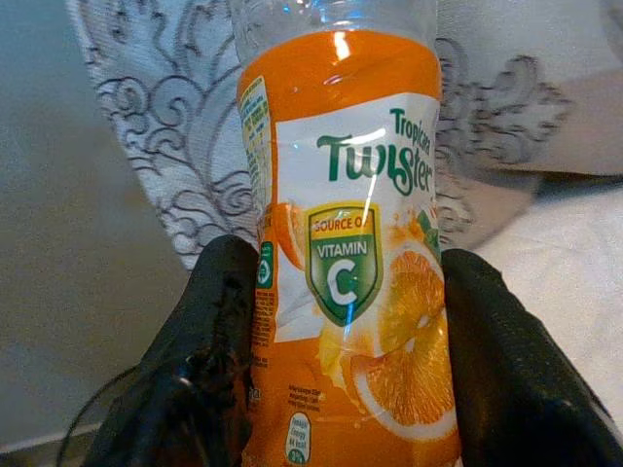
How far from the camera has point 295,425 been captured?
6.8 centimetres

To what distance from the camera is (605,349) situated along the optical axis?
0.195m

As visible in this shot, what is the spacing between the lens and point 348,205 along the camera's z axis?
7.2 centimetres

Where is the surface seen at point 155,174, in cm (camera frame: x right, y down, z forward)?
(-7.4, -2.6, 18.6)

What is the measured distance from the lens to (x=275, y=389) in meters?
0.071

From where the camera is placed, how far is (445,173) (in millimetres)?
266

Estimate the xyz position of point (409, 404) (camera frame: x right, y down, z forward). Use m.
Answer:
(0.017, 0.030, 0.068)

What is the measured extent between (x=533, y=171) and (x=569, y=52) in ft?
0.254

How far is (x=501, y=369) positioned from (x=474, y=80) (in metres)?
0.229

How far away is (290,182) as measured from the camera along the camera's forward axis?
0.250 feet

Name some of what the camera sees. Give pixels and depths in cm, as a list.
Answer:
- orange label (350, 282): 7.0 cm

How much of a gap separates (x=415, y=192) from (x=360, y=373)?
3.5 centimetres

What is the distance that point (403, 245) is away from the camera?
0.073 meters

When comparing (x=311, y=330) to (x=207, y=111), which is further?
(x=207, y=111)

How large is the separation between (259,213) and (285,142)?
0.016 m

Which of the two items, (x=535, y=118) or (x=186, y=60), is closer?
(x=186, y=60)

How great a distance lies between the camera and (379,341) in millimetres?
68

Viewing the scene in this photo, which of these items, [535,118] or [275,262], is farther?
[535,118]
